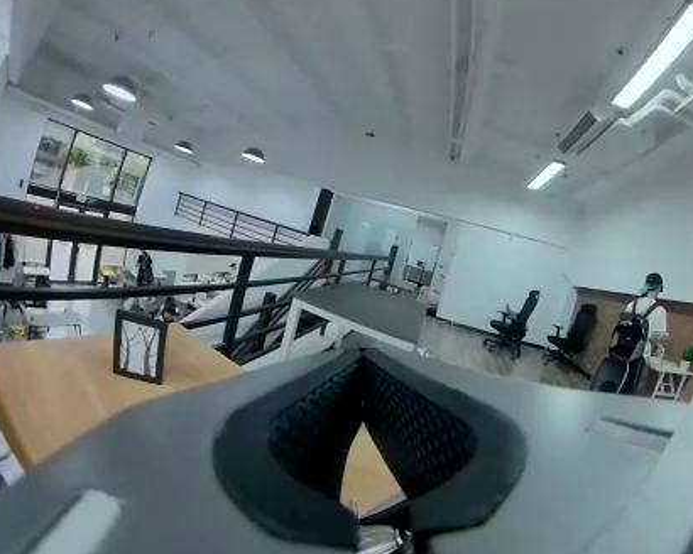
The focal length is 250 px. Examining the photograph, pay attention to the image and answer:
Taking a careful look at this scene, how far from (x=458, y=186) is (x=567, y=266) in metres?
2.775

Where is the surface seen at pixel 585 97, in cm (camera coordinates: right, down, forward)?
(269.7, -188.3, 169.6)

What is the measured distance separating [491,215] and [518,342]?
8.048 ft

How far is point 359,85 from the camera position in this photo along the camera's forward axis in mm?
3229

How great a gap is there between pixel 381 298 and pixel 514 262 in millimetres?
3749

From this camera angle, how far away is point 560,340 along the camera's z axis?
12.238 feet

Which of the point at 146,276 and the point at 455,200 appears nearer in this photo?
the point at 455,200

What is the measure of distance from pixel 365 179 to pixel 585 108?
407.3 cm

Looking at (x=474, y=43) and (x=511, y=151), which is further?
(x=511, y=151)

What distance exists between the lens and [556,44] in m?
1.291

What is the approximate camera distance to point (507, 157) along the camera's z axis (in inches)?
152.75

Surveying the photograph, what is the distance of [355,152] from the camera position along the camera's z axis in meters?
5.085

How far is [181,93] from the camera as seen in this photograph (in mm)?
4184

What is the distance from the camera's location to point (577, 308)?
3.845 metres

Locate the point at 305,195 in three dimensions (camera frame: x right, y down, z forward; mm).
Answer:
(-932, -1785, 5376)

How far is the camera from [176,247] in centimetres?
87.4

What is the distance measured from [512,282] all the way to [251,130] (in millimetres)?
6965

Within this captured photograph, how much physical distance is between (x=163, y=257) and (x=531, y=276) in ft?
29.821

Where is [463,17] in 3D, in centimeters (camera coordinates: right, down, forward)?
(107.4, -233.0, 144.2)

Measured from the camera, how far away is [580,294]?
381.6cm

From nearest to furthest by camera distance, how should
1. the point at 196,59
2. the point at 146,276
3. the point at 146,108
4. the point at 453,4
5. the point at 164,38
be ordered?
1. the point at 453,4
2. the point at 164,38
3. the point at 196,59
4. the point at 146,108
5. the point at 146,276

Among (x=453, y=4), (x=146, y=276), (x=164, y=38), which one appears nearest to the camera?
(x=453, y=4)

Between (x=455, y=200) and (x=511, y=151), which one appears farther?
(x=455, y=200)
